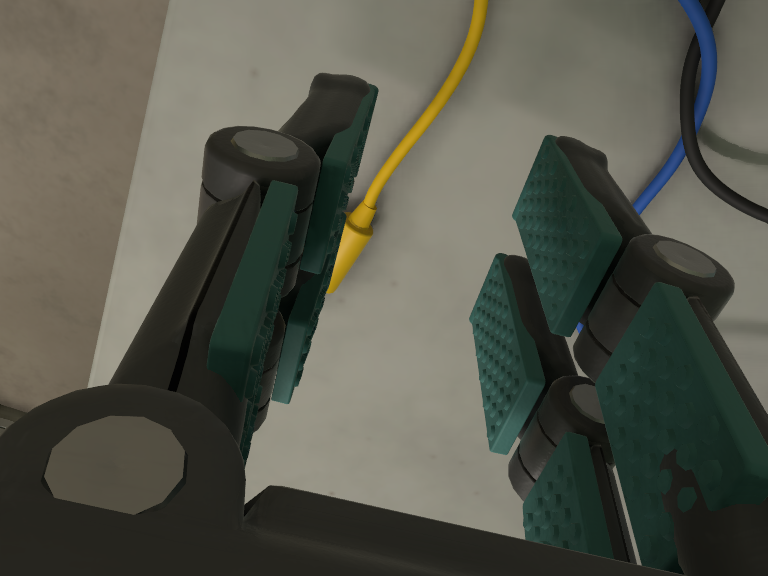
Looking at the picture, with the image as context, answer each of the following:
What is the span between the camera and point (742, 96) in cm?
19.2

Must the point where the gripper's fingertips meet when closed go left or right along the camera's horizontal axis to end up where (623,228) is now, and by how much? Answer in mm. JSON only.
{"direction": "right", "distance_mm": 30}

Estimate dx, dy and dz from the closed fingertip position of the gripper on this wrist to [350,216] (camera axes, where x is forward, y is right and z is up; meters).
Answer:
(0.083, -0.021, 0.017)

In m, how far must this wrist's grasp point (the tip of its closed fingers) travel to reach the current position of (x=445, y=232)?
0.095

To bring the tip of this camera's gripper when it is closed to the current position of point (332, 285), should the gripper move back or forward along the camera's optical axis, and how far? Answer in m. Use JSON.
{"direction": "forward", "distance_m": 0.093}

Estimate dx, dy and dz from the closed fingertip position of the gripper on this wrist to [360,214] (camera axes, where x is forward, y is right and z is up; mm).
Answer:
(81, -17, 17)

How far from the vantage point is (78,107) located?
41.91 inches

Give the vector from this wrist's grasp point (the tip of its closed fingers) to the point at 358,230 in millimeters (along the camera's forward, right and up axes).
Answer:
(81, -18, 12)

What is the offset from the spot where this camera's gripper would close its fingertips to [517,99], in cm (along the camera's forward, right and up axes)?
(6.7, 3.3, 5.2)

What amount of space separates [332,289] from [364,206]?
3.4cm

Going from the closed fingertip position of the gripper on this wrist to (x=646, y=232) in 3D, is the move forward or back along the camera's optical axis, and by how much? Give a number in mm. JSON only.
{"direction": "back", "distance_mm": 29}

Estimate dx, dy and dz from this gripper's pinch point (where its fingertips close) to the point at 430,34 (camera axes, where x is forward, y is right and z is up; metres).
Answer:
(0.058, 0.005, 0.069)

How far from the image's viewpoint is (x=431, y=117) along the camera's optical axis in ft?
0.634

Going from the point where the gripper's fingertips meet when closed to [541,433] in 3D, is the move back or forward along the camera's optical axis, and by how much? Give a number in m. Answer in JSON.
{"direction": "back", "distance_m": 0.021}

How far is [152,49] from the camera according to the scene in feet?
3.304

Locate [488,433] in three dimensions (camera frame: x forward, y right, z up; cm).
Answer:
(12.1, 2.0, -2.8)

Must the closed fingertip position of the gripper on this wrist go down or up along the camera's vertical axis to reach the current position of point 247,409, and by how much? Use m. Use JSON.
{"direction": "down", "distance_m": 0.020}

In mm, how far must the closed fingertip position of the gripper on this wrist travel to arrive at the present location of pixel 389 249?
98
